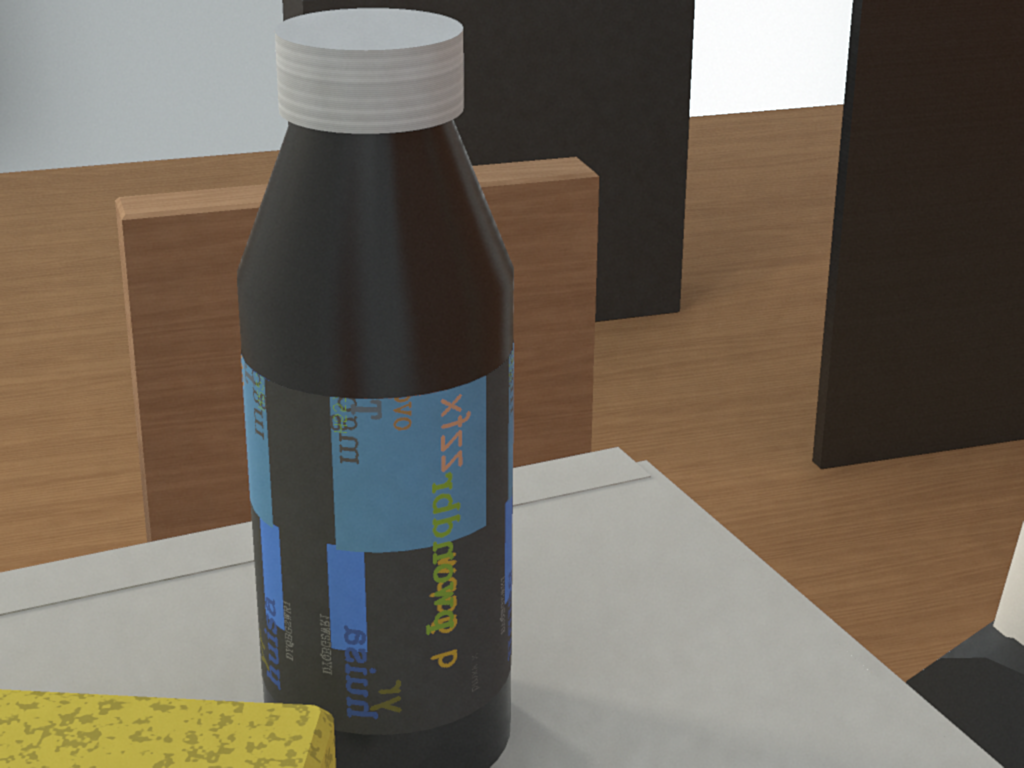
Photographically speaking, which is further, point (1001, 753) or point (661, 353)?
point (661, 353)

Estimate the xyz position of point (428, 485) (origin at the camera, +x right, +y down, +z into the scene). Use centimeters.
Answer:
(-1.4, 1.7, 28.3)

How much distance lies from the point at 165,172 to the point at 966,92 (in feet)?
8.221

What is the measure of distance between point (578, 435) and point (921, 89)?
1284mm

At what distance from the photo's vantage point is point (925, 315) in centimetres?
301.6

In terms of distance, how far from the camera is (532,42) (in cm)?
341.7

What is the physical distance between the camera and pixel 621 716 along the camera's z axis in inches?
13.06

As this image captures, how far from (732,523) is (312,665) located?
2.642 metres

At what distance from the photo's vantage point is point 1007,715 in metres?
0.584

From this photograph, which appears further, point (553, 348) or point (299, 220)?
point (553, 348)

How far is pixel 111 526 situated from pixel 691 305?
1483 millimetres

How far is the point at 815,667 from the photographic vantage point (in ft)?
1.140

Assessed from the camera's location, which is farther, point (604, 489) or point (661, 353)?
point (661, 353)

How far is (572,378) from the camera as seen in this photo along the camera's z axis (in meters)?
1.808

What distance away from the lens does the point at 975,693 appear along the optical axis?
0.591 meters

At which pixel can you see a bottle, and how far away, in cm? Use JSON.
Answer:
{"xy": [380, 399], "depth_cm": 27.4}

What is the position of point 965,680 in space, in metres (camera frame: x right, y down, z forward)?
(0.157, 0.103, 0.593)

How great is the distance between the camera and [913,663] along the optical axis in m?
2.518
